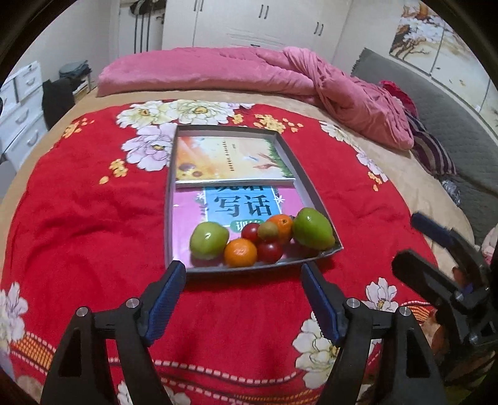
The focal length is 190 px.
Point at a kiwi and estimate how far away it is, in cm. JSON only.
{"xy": [268, 230], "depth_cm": 22.2}
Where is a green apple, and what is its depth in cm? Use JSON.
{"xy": [209, 240], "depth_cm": 20.3}
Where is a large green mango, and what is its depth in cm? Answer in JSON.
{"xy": [312, 229], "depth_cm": 21.2}
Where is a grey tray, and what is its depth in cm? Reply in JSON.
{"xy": [169, 224], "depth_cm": 22.8}
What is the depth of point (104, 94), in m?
0.494
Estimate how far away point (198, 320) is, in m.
0.181
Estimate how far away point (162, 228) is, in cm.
24.1
